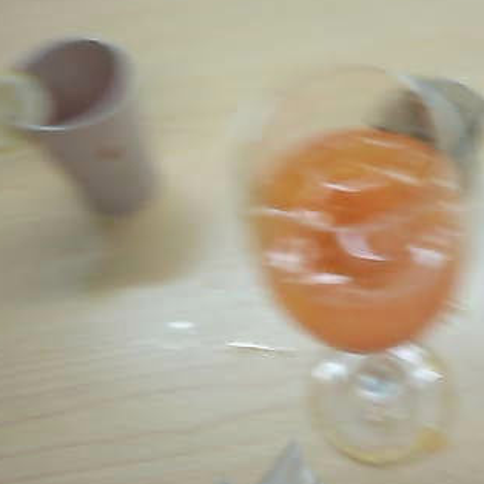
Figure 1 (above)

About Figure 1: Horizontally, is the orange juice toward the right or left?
Right
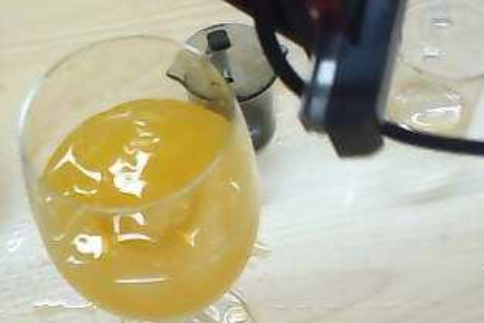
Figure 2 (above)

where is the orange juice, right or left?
Left
